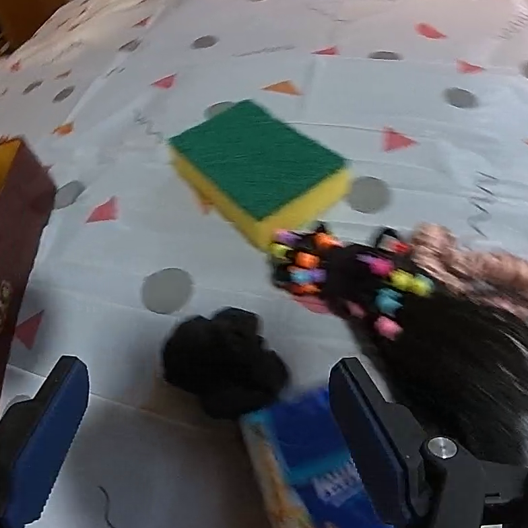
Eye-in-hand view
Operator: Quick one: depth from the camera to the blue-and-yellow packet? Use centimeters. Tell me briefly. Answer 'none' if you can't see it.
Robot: Depth: 13.3 centimetres.
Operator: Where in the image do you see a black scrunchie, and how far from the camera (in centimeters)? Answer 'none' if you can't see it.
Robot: (224, 367), 16.9 centimetres
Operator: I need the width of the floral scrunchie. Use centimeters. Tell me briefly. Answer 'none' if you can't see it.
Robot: none
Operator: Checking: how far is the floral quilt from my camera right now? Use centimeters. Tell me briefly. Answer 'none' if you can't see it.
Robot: none
